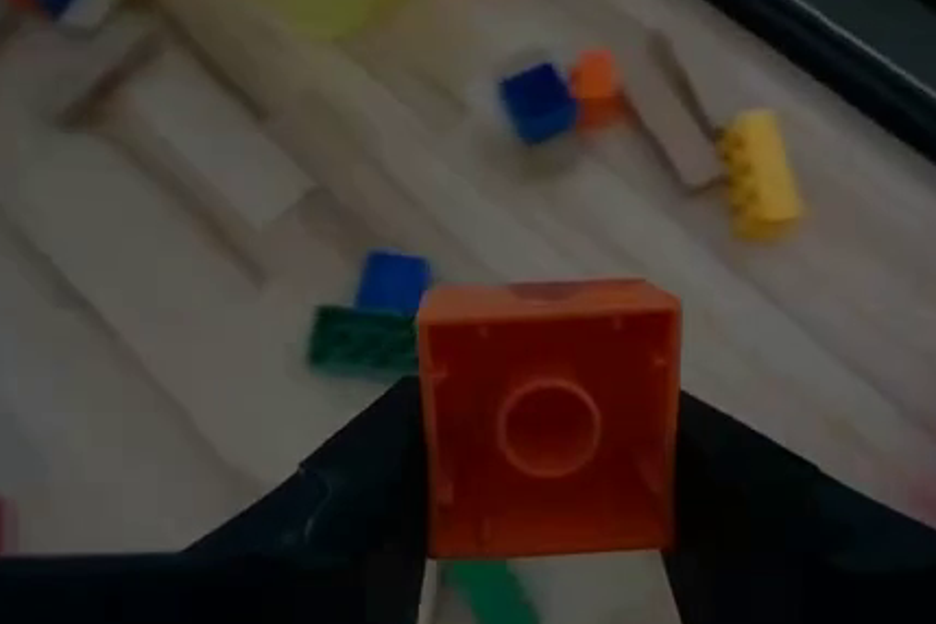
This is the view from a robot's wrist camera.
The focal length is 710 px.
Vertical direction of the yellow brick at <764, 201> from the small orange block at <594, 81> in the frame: down
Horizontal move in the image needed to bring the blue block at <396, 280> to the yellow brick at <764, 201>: right.
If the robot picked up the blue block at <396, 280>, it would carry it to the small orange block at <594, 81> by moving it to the right in the frame.
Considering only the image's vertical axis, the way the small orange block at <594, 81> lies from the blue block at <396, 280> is up.
